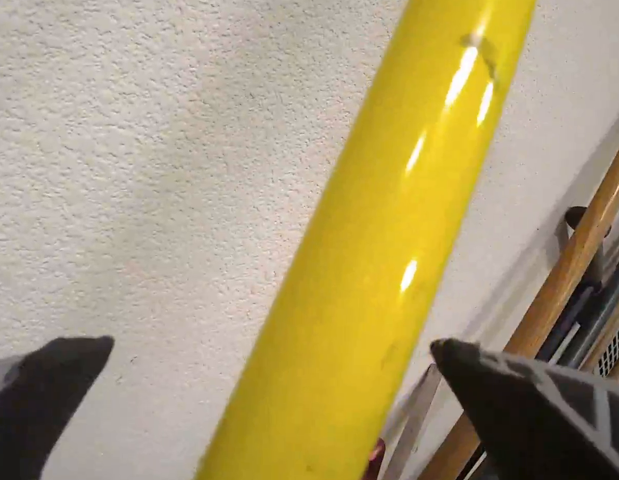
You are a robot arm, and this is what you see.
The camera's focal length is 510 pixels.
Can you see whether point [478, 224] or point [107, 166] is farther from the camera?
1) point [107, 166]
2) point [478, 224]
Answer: 2
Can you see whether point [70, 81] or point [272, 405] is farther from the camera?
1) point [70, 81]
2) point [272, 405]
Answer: 1
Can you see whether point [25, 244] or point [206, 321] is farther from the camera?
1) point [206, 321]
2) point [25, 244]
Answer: 1
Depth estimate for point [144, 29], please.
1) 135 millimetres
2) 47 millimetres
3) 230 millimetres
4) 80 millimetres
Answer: 3
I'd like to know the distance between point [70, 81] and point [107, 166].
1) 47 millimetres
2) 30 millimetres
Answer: 1
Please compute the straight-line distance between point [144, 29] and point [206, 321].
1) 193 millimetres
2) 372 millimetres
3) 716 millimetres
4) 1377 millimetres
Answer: 1
